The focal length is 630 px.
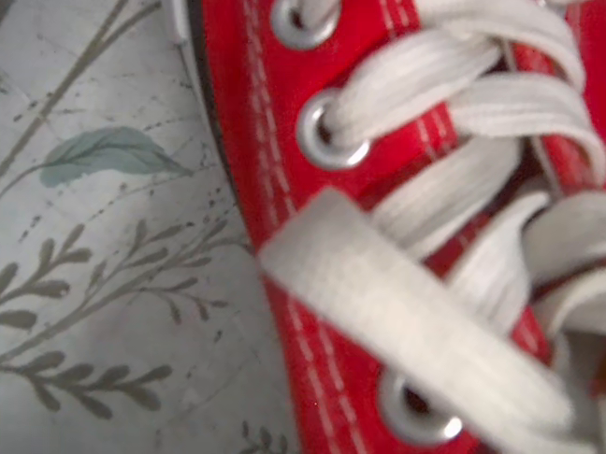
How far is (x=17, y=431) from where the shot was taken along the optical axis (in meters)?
0.122

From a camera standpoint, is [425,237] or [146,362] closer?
[425,237]

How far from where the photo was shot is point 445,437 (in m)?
0.071

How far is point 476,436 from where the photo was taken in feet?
0.236

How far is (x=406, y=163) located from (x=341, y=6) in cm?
2.2

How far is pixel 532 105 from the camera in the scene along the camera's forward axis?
0.277ft

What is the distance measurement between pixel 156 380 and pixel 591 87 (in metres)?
0.093

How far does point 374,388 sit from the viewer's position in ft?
0.241

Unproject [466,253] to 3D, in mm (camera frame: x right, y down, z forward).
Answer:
(21, 3, 78)

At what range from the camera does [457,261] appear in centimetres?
7.8

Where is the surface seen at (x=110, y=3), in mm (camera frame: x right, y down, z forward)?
(-39, -44, 131)

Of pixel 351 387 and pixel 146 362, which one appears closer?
pixel 351 387

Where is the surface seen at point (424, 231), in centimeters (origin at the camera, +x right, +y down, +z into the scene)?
(1.6, 0.0, 7.9)

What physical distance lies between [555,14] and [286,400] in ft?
0.276

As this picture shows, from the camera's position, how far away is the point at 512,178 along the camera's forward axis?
0.085 metres

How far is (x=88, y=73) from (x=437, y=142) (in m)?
0.078

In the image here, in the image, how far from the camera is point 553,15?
0.296ft

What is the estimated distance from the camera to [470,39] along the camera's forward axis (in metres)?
0.087

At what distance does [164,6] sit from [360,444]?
9.6 centimetres

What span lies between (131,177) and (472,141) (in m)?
0.073
